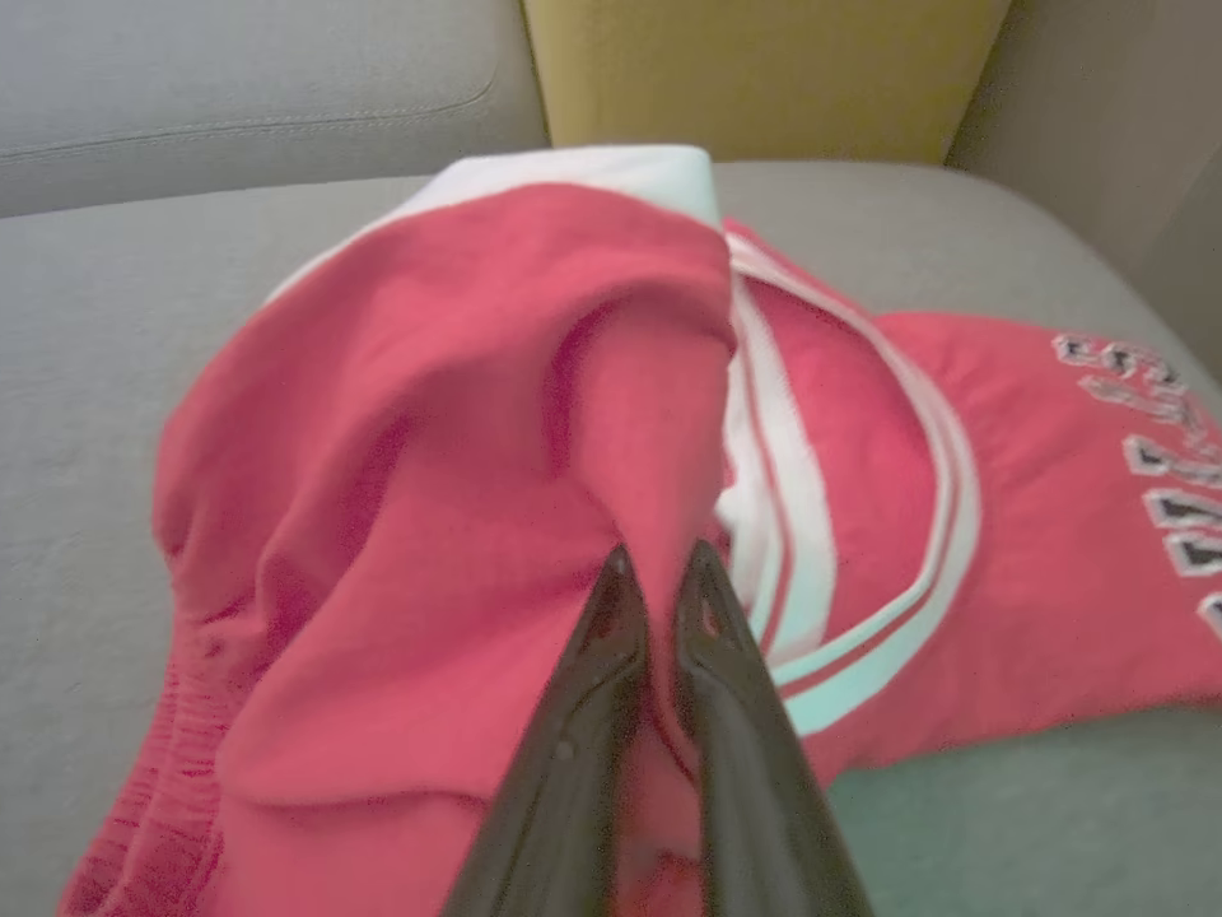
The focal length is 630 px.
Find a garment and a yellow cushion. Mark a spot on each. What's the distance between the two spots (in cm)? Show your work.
Garment: at (955, 613), depth ≈ 17.0 cm
Yellow cushion: at (751, 78), depth ≈ 40.3 cm
Gap in the image plane ≈ 30.9 cm
Depth gap = 40.3 − 17.0 = 23.3 cm
Total distance = √(gap in the image plane² + depth gap²) = √(30.9² + 23.3²) = 38.7 cm
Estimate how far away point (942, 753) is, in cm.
17.3
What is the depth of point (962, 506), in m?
0.182
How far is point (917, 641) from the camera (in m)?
0.160
